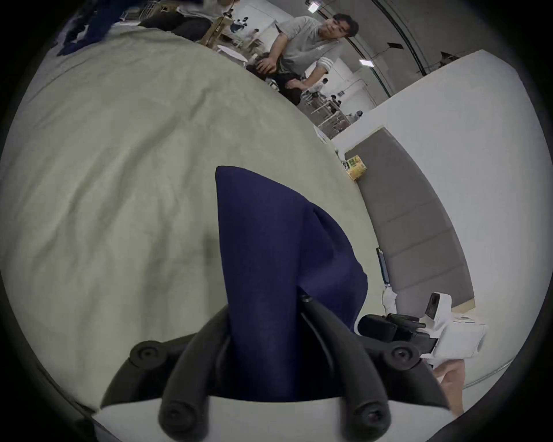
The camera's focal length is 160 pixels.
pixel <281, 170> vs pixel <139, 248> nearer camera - Pixel <139, 248>
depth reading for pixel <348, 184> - 0.713 m
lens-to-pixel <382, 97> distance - 5.225 m
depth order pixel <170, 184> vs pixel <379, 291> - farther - Pixel <379, 291>
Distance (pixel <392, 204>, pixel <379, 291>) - 0.458 m
